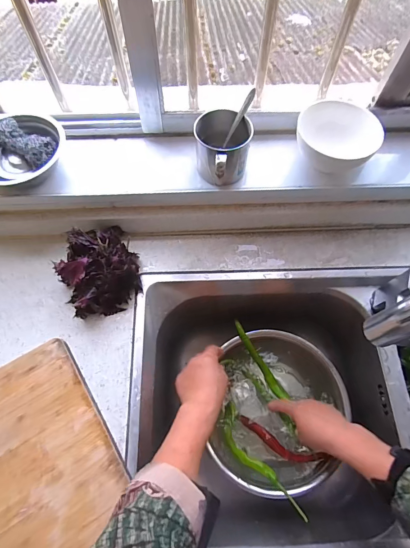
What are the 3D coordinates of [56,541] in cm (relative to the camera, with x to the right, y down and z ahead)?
(-17.0, 30.7, 37.4)

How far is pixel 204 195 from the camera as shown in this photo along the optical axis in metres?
0.51

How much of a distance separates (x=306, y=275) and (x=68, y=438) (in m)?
0.42

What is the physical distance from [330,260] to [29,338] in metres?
0.49

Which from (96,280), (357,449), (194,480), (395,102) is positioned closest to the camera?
(194,480)

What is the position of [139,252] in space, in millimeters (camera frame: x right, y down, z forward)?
(-110, -36, 546)

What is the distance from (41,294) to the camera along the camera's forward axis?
1.711 feet

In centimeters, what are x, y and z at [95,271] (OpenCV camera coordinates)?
(-16.1, -0.4, 47.7)

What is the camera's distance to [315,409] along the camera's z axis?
1.574ft

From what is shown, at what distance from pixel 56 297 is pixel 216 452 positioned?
363 mm

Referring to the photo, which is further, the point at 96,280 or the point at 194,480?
the point at 96,280

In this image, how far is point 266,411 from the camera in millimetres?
580

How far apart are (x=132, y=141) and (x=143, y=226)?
0.14 metres

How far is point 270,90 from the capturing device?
64.1 centimetres

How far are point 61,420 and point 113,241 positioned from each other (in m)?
0.26

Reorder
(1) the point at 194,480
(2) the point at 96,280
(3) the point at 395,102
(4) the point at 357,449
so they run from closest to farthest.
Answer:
1. (1) the point at 194,480
2. (4) the point at 357,449
3. (2) the point at 96,280
4. (3) the point at 395,102

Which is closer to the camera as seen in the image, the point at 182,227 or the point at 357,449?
the point at 357,449

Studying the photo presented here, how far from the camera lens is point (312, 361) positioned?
0.59 metres

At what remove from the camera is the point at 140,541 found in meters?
0.28

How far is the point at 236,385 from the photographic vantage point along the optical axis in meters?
0.58

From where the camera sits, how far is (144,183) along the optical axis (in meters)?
0.52

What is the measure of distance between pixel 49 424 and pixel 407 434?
497mm
